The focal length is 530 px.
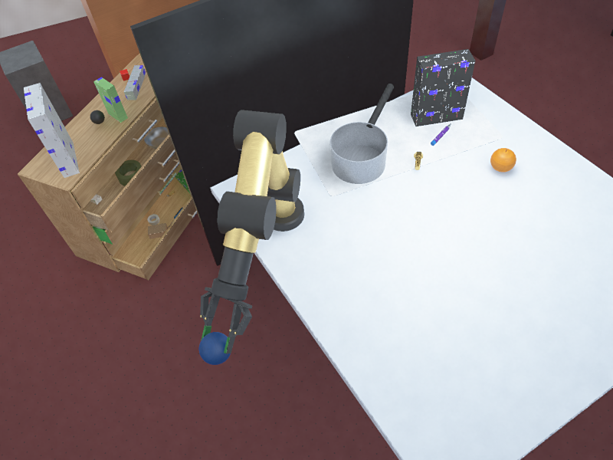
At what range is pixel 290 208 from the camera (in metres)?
1.47

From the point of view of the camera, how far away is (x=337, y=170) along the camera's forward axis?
159.6 centimetres

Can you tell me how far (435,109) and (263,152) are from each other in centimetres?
76.9

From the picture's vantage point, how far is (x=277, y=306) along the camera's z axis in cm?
225.2

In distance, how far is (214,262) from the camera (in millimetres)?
2411

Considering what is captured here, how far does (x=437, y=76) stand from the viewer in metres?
1.58

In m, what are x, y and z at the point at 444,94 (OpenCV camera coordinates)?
(0.423, -0.416, 1.644)

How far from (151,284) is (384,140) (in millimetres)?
1296

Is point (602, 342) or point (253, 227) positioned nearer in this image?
point (253, 227)

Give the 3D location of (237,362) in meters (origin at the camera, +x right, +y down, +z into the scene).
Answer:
(-0.271, 0.522, 2.110)

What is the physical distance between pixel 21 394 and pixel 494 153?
76.74 inches

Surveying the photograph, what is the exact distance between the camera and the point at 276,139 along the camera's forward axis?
1167mm

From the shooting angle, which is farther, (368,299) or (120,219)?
(120,219)

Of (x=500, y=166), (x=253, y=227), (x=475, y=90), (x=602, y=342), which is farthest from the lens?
(x=475, y=90)

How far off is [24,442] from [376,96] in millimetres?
1901

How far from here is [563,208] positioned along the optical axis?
1.49 m

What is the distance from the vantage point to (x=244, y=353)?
213.2 centimetres

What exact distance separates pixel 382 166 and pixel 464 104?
1.171ft

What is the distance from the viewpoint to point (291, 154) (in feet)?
5.56

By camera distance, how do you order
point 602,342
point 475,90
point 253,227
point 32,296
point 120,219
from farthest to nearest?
1. point 32,296
2. point 120,219
3. point 475,90
4. point 602,342
5. point 253,227

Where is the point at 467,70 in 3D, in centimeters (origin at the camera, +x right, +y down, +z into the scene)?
(47.8, -47.4, 158.4)

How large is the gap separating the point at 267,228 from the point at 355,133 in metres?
0.68

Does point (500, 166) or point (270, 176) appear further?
point (500, 166)
